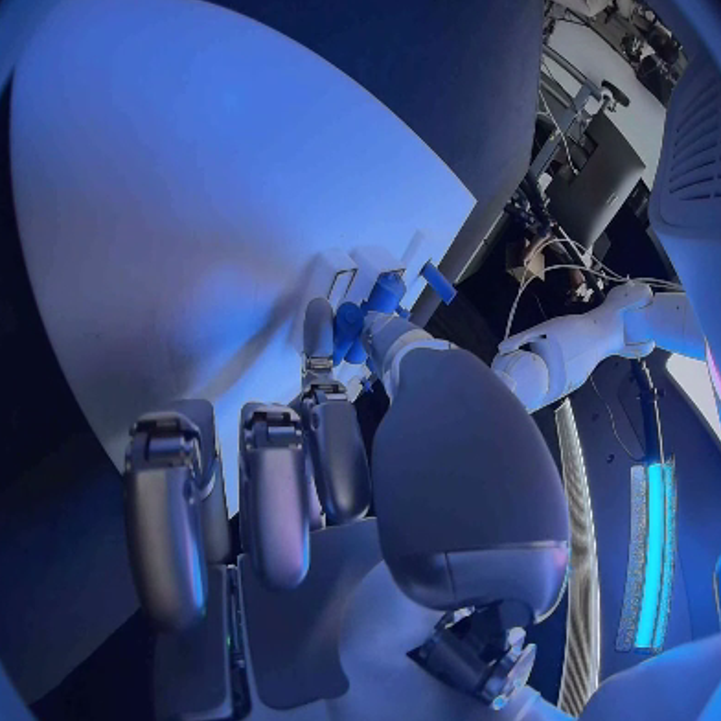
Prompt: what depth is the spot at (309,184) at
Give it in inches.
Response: Roughly 3.4 inches.

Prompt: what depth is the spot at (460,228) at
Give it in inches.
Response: Roughly 12.9 inches.

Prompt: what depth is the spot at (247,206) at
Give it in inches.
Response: Roughly 2.8 inches.

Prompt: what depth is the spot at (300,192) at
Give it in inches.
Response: Roughly 3.3 inches.

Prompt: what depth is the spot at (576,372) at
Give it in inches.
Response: Roughly 13.1 inches.

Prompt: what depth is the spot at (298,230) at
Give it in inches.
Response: Roughly 3.8 inches.

